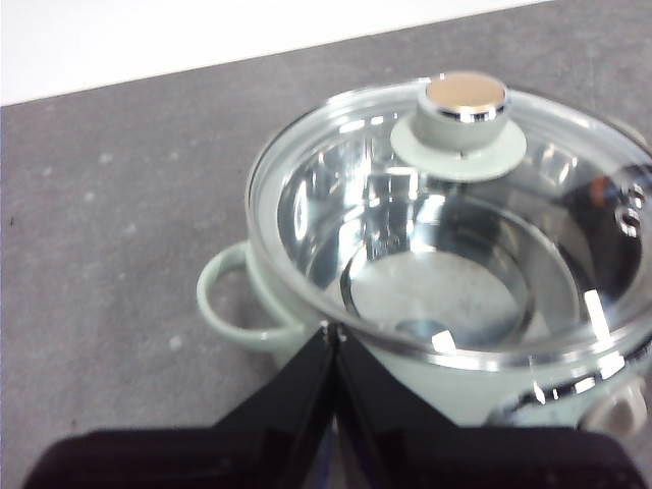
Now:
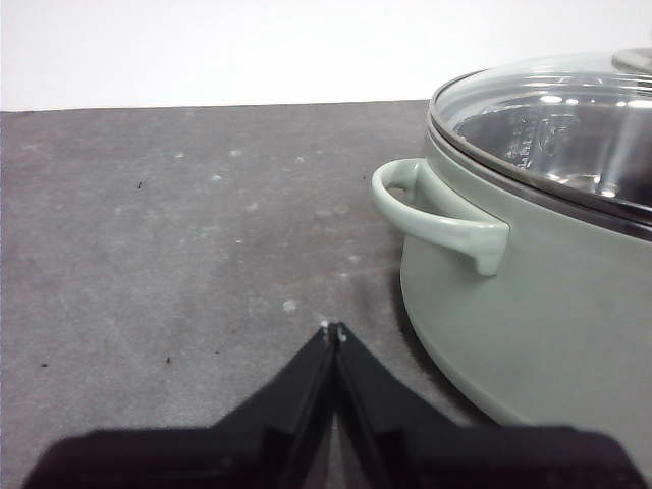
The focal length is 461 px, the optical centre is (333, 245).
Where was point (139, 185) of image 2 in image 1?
[11, 222]
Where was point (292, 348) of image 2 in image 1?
[181, 388]
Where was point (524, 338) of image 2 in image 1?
hidden
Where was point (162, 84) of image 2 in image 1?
[12, 78]
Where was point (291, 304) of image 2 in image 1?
[177, 340]
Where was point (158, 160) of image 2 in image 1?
[26, 182]
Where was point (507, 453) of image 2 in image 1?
on the gripper
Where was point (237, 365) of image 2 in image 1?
[134, 415]
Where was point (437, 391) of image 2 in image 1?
hidden
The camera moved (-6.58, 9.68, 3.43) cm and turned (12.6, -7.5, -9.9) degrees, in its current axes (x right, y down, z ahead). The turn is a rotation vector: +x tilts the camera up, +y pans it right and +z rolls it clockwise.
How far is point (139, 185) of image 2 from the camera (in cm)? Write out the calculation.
Same point in image 1: (11, 222)
Lens distortion: small
Corrected for the turn = (11, 222) rotated by (-12.6, 7.5, 9.9) degrees = (93, 275)
Parallax in y = 275 - 185 = 90 px
Pixels from centre = 275 - 245 = 30 px
Depth = (focal length · move down - pixels from centre · move ahead) / parallax = (461 · 9.68 - 30 · 3.43) / 90 = (4462.48 - 102.9) / 90 = 4359.58 / 90 = 48.4 cm
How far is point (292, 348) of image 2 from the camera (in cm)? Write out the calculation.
Same point in image 1: (181, 388)
Lens distortion: small
Corrected for the turn = (181, 388) rotated by (-12.6, 7.5, 9.9) degrees = (203, 475)
Parallax in y = 475 - 348 = 127 px
Pixels from centre = 475 - 245 = 230 px
Depth = (focal length · move down - pixels from centre · move ahead) / parallax = (461 · 9.68 - 230 · 3.43) / 127 = (4462.48 - 788.9) / 127 = 3673.58 / 127 = 28.9 cm
